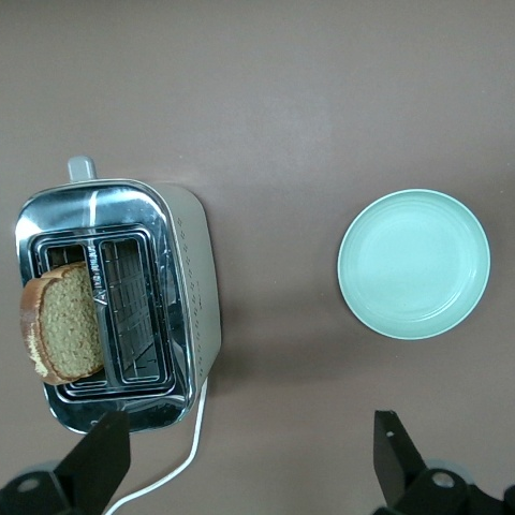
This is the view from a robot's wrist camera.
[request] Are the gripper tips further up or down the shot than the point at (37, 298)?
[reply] Down
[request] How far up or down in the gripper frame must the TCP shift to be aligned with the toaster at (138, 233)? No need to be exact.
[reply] 3 inches up
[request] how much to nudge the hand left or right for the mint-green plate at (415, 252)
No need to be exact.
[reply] 8 inches to the right
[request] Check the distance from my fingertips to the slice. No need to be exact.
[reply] 11 inches
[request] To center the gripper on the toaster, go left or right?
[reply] Left
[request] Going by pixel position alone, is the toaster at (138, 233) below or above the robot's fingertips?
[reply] Above
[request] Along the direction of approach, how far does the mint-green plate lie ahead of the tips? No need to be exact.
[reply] 16 inches
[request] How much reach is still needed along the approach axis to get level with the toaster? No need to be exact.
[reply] 9 inches
